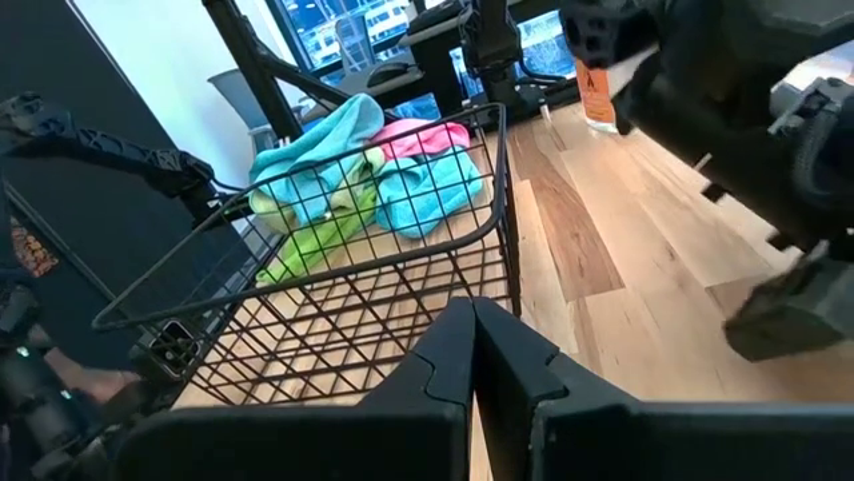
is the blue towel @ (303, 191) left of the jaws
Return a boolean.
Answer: true
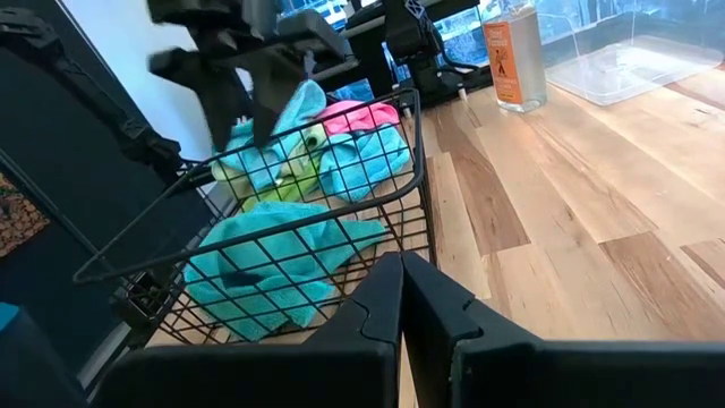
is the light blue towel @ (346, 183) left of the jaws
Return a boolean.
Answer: true
